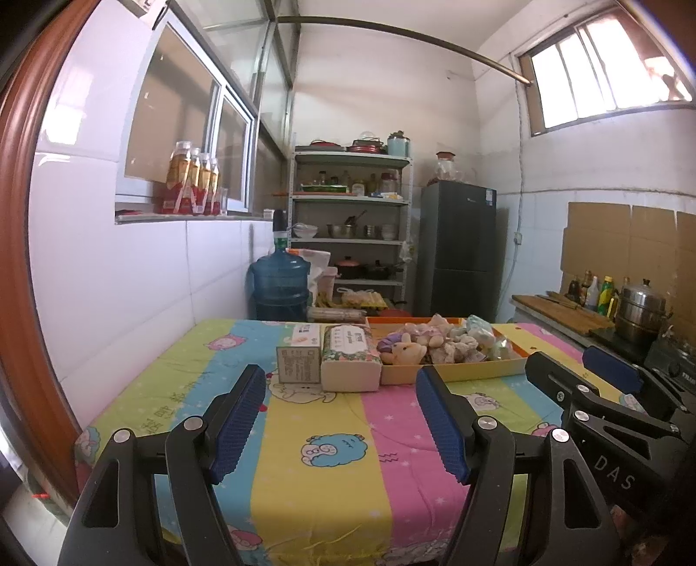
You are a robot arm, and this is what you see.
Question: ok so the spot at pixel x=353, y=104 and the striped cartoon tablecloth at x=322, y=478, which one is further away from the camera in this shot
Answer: spot at pixel x=353, y=104

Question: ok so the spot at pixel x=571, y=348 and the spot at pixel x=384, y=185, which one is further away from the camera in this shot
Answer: spot at pixel x=384, y=185

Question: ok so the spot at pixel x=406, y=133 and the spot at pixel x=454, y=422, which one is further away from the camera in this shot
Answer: spot at pixel x=406, y=133

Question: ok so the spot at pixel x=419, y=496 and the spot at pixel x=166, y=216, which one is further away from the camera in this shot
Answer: spot at pixel x=166, y=216

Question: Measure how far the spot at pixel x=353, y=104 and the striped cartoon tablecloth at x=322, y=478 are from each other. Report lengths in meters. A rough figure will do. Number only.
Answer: 2.87

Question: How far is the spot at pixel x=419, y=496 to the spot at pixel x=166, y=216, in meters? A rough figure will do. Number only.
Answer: 0.65

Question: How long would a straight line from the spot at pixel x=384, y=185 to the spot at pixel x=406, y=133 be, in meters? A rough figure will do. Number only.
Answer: 0.65

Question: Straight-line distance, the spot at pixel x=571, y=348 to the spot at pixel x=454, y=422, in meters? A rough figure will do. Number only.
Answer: 0.70

